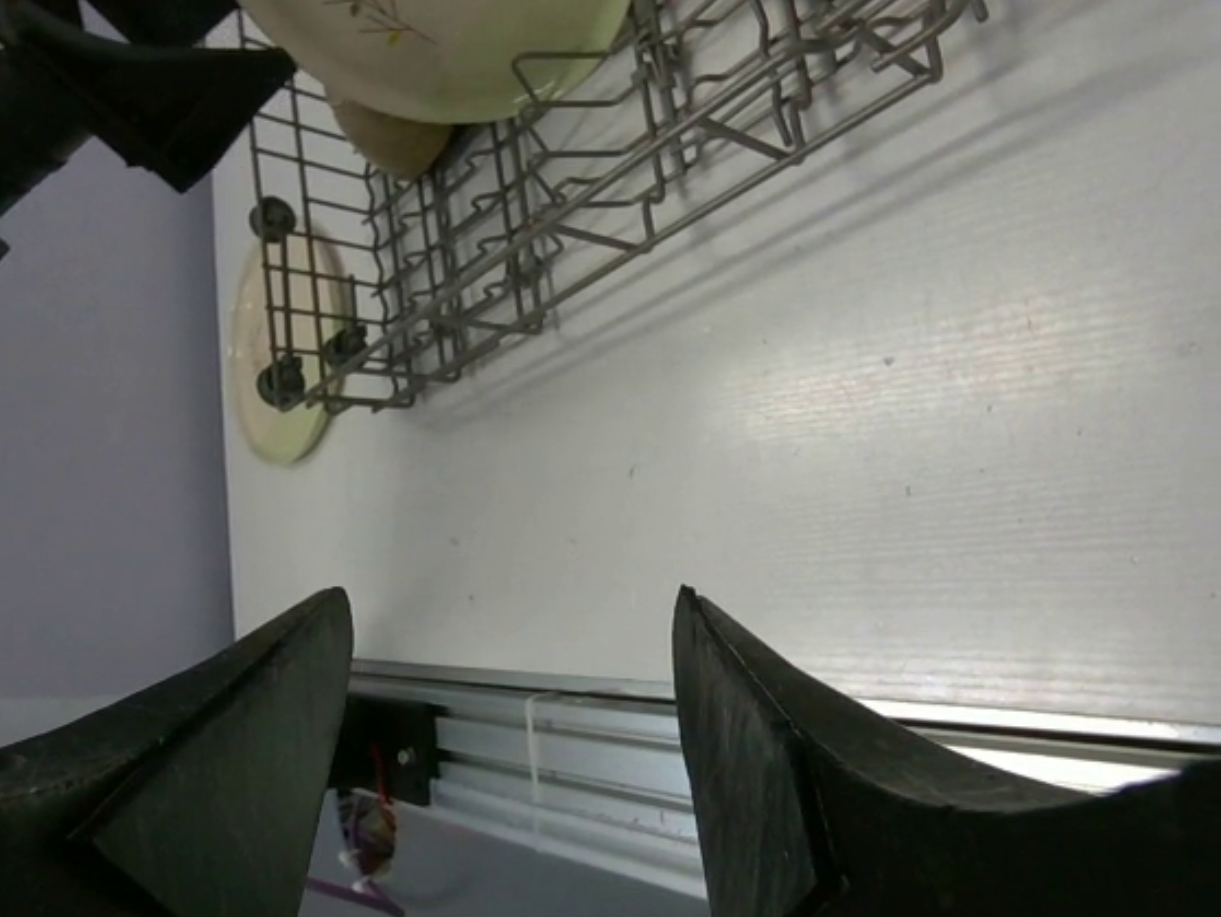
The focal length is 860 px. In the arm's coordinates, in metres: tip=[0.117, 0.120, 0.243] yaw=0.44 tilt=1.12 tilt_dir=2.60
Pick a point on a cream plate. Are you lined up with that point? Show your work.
Cream plate: at (412, 55)
Going straight down, the gripper lands at: (1036, 552)
Error right in the image ≈ -0.293 m
Error up in the image ≈ 0.261 m
Image right, in the arm's axes = (cos(yaw), sin(yaw)) = (cos(0.44), sin(0.44)) = (0.905, 0.426)
Image up, in the arm's axes = (-sin(yaw), cos(yaw)) = (-0.426, 0.905)
Move = error right * image right + error up * image up = -0.293 * (0.905, 0.426) + 0.261 * (-0.426, 0.905) = (-0.376, 0.111) m
Target = tip + move = (0.117, 0.120) + (-0.376, 0.111) = (-0.259, 0.231) m
Distance to move = sqrt((-0.376)^2 + 0.111^2) = 0.392 m
Lined up (within 0.02 m)? 0.392 >= 0.02, so no
